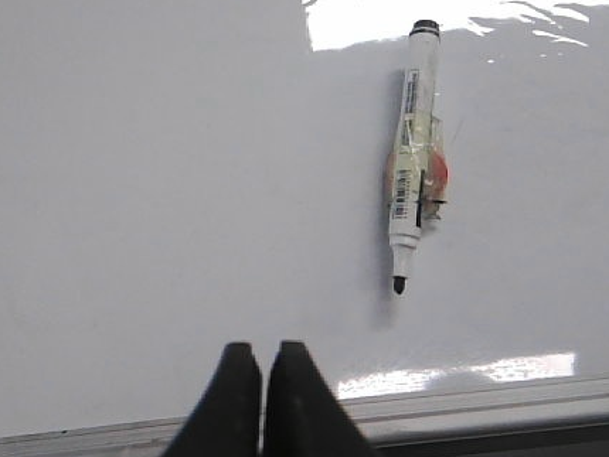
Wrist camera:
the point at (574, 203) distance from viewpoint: 34.9 cm
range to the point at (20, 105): 35.4 cm
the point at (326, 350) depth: 32.5 cm
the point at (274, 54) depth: 36.7 cm
